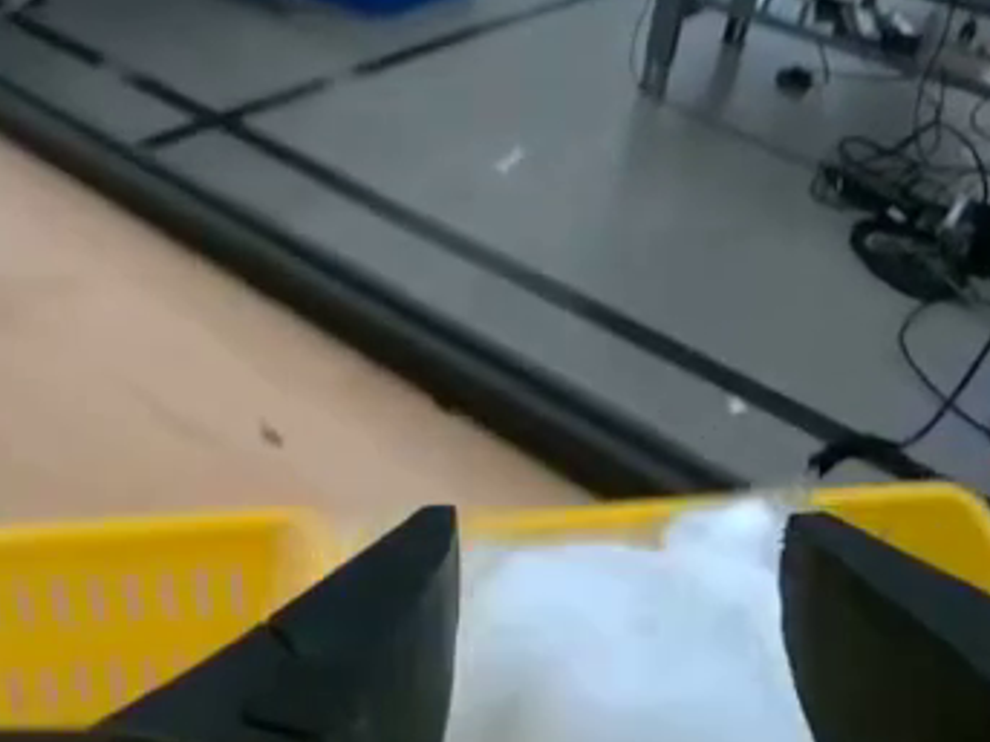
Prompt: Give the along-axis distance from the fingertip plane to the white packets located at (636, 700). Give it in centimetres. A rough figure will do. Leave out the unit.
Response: 4

